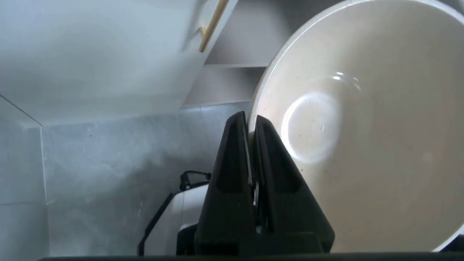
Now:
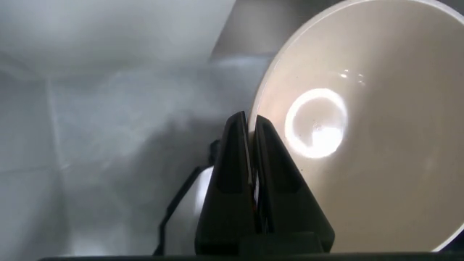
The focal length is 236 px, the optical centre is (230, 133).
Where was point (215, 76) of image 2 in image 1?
[185, 121]
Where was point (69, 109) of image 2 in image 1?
[58, 151]
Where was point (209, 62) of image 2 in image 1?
[180, 110]
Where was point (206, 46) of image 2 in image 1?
[177, 100]
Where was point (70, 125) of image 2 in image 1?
[58, 164]
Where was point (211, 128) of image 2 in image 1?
[182, 164]
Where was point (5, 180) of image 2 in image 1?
[9, 210]
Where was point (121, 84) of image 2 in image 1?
[105, 129]
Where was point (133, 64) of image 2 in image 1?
[119, 114]
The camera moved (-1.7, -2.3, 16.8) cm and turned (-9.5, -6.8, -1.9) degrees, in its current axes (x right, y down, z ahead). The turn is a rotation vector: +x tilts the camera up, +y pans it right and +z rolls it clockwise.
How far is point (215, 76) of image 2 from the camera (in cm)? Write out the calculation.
In image 1: (185, 121)
Lens distortion: small
With the camera's turn undone = (185, 121) rotated by (9.5, 6.8, 1.9) degrees = (214, 80)
Disparity in y = 80 - 76 = 4 px, too small to triangulate
Estimated depth: about 79.0 cm
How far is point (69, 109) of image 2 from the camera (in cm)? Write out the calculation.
In image 1: (58, 151)
Lens distortion: small
With the camera's turn undone = (58, 151) rotated by (9.5, 6.8, 1.9) degrees = (97, 107)
Disparity in x = 97 - 69 = 28 px
Pixels from centre = 97 - 230 = -133 px
Depth = (focal length * move right - pixels from centre * move ahead) / disparity = (236 * (-1.7) - (-133) * 16.8) / 28 = (-401.2 - (-2234.4)) / 28 = 1833.2 / 28 = 65.5 cm
